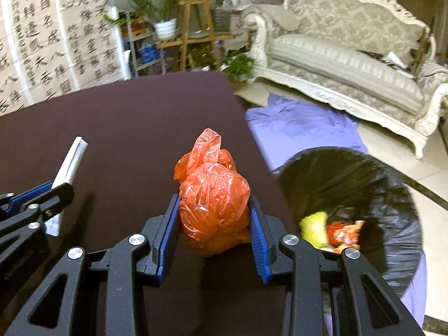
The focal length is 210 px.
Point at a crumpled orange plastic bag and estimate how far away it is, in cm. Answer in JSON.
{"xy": [212, 197], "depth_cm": 10.3}
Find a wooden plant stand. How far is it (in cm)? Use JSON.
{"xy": [185, 34], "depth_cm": 121.6}
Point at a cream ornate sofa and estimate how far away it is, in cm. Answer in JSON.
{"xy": [350, 55], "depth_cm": 114.1}
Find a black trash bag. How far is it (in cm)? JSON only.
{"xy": [350, 187], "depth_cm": 33.2}
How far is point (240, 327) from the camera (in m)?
0.097
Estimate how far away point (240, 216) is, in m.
0.102
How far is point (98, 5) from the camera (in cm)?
82.5
